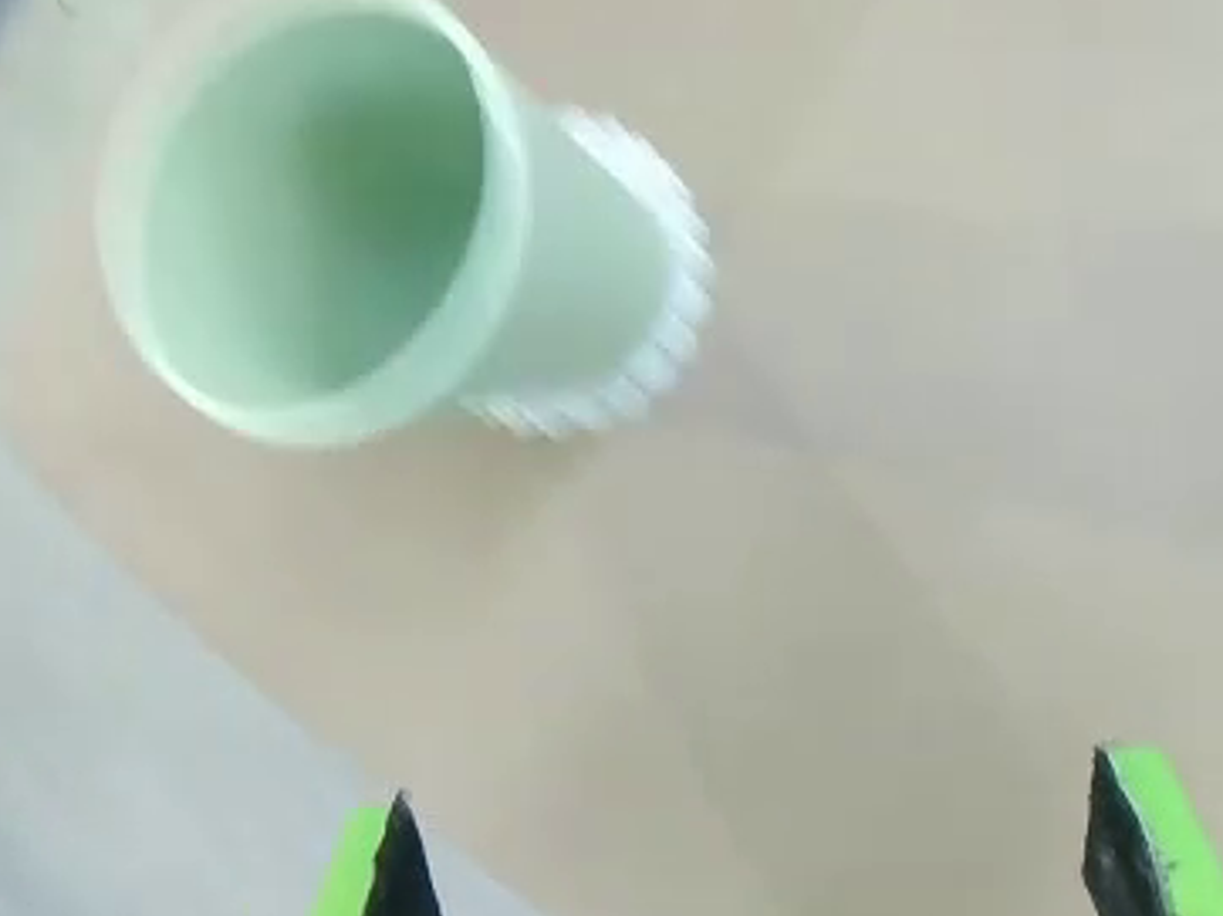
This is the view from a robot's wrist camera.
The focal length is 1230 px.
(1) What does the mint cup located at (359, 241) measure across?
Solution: About 7.2 cm across.
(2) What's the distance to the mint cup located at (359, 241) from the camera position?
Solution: It's 28.2 cm away.
